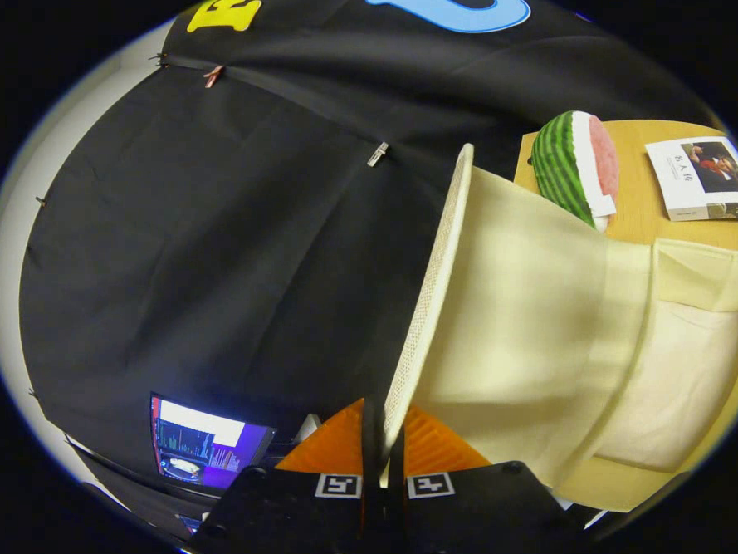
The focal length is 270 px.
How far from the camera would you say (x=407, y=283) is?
3.142ft

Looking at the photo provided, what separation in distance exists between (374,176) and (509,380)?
2.894 feet

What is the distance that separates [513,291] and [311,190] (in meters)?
0.792

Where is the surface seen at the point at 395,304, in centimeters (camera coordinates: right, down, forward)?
(9.3, 11.0, 94.7)

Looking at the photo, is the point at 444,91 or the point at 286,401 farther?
the point at 286,401

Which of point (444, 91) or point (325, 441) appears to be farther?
point (444, 91)

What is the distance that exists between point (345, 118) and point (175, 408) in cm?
111.4

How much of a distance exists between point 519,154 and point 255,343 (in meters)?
1.118

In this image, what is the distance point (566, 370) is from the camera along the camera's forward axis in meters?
0.170

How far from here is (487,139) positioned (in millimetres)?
721

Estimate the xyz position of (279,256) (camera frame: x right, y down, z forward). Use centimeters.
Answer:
(-27.7, -7.6, 81.1)

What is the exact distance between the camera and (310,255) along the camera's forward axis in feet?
2.771

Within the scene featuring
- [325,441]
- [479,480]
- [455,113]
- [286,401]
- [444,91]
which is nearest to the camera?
[479,480]

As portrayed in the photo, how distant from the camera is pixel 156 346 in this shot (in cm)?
67.7

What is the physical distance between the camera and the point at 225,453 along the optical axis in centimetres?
48.8

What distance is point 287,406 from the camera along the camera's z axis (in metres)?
0.827

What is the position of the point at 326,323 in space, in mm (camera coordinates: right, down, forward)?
(-140, 173, 872)

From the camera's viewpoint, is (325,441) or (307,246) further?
(307,246)

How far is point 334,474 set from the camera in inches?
2.56

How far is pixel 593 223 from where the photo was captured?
30.7cm

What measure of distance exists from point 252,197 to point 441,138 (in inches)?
25.60

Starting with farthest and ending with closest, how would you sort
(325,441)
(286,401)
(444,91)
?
(286,401), (444,91), (325,441)

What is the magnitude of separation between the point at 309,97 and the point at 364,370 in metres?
1.138
